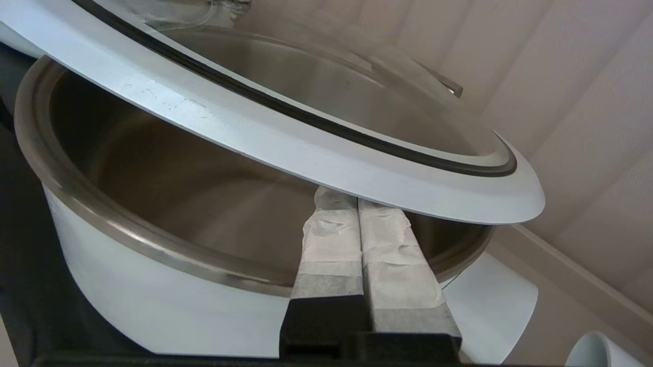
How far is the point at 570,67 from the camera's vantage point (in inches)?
13.06

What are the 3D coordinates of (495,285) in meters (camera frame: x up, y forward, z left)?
(-0.059, 0.192, -0.098)

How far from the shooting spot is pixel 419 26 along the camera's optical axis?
430 millimetres

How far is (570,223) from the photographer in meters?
0.357

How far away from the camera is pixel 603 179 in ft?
1.079

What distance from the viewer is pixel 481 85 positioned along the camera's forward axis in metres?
0.393

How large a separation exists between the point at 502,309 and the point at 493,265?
0.113 ft

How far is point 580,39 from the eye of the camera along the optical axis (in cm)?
32.2

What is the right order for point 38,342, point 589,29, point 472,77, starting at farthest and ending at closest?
point 472,77, point 589,29, point 38,342

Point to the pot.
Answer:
(127, 265)

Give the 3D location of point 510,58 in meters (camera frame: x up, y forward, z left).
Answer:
(0.143, 0.367, -0.205)

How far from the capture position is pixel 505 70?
373 millimetres

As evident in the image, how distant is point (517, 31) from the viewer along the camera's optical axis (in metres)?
0.358

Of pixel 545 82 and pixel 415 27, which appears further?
pixel 415 27

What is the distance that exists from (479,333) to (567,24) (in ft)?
1.073

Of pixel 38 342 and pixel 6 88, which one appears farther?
pixel 6 88

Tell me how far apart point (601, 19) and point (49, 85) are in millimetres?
437

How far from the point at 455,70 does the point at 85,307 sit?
1.427ft
